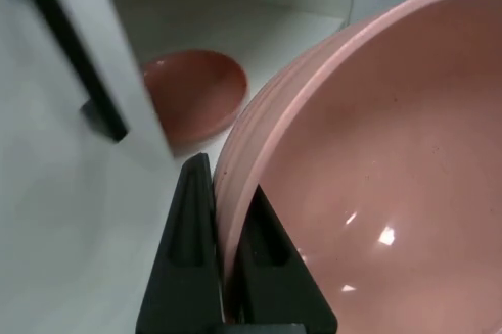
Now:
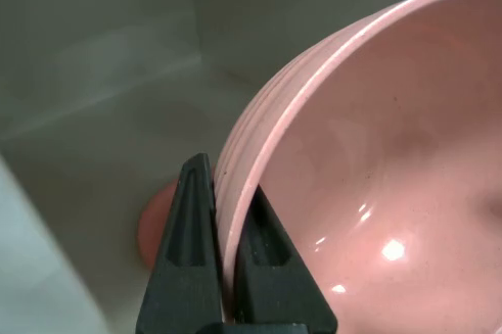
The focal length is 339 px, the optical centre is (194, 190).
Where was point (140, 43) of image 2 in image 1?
out of view
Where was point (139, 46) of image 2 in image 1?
out of view
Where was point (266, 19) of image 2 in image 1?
out of view
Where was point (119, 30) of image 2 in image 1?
out of view
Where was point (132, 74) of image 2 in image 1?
out of view
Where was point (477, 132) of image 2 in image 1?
out of view
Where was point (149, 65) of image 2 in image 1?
out of view
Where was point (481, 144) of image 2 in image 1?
out of view
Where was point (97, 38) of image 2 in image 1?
out of view
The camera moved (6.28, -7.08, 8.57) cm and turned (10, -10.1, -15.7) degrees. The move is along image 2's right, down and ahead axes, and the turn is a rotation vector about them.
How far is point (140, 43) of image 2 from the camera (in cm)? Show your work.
Same point in image 1: out of view, so can't triangulate
Depth ≈ 58.3 cm
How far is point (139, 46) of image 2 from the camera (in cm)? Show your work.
Same point in image 1: out of view, so can't triangulate
Depth ≈ 58.5 cm
